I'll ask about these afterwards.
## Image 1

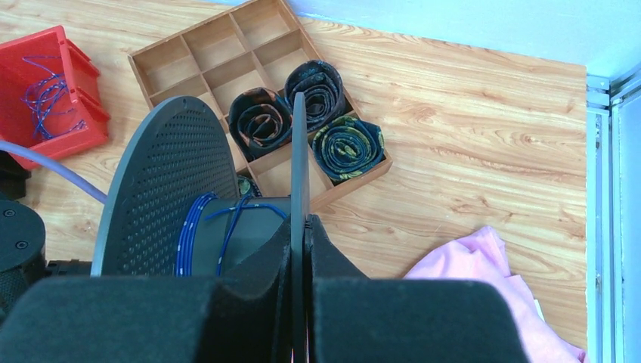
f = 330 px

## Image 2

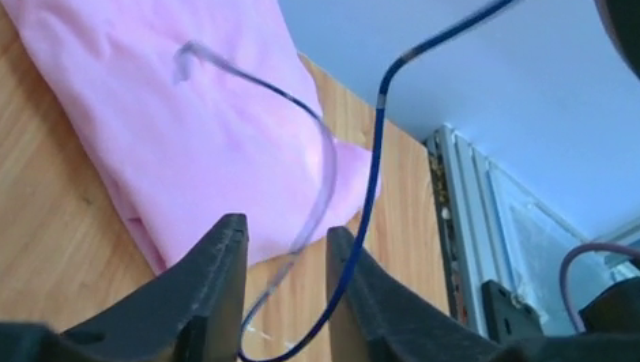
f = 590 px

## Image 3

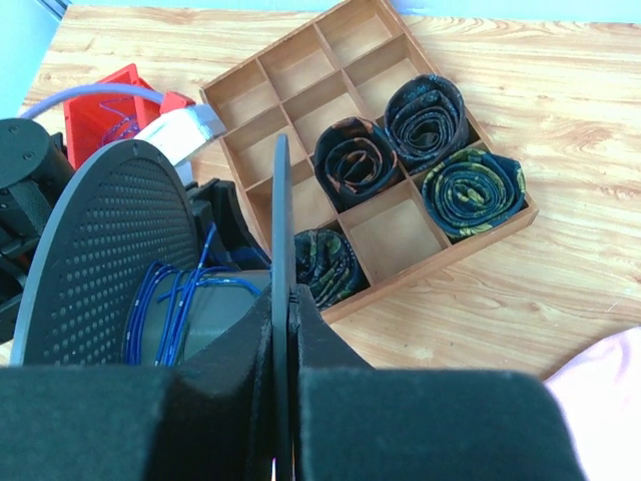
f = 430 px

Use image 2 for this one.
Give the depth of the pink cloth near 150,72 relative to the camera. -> approx. 33.1 centimeters
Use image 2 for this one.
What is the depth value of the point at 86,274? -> approx. 26.7 centimeters
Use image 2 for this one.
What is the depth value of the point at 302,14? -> approx. 59.4 centimeters
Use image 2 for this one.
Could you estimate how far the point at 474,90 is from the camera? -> approx. 65.1 centimeters
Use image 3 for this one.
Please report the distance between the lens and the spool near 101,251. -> approx. 13.7 centimeters
